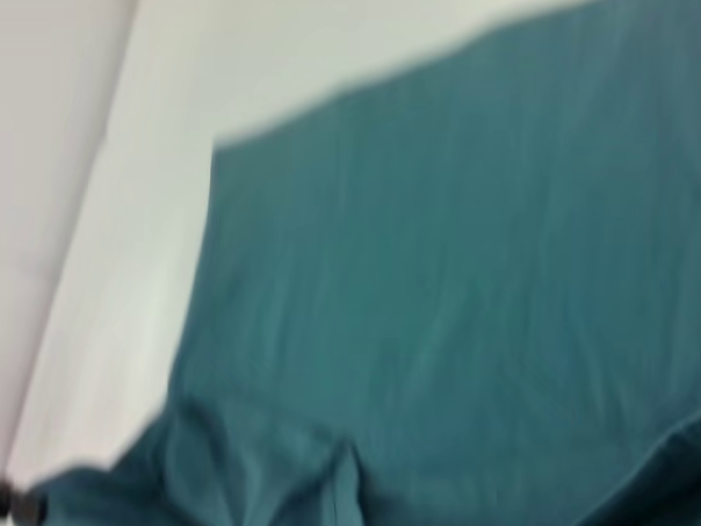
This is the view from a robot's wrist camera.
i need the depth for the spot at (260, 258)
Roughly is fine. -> It's about 57 cm away.
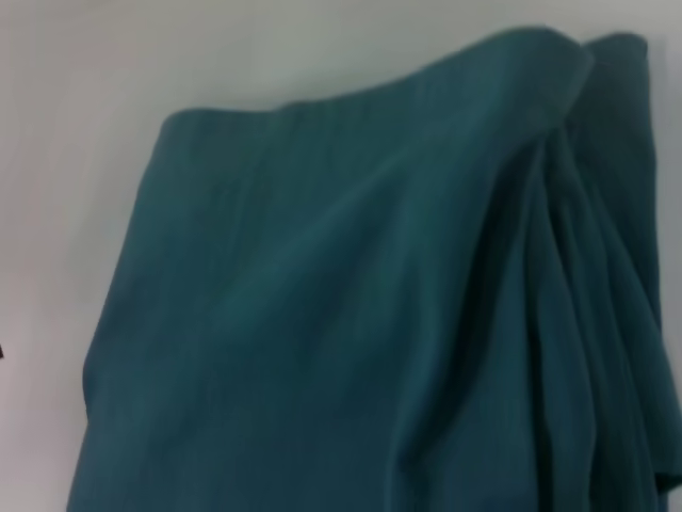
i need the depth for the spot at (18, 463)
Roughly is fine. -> It's about 38 cm away.
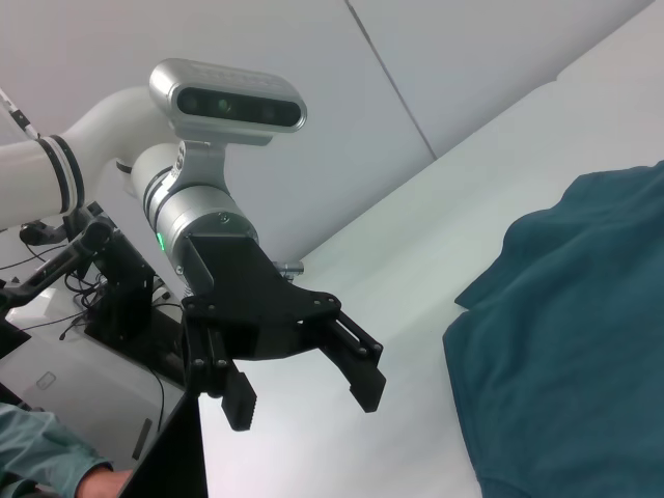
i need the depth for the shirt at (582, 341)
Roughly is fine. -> It's about 40 cm away.
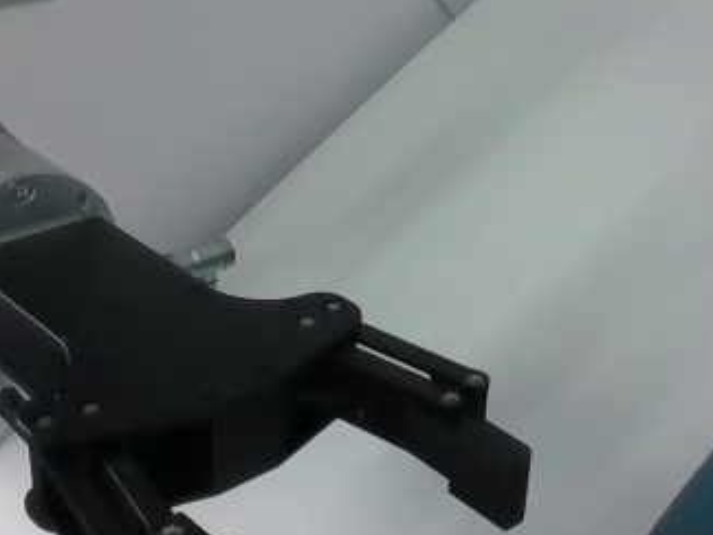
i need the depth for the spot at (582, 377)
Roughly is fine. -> It's about 47 cm away.
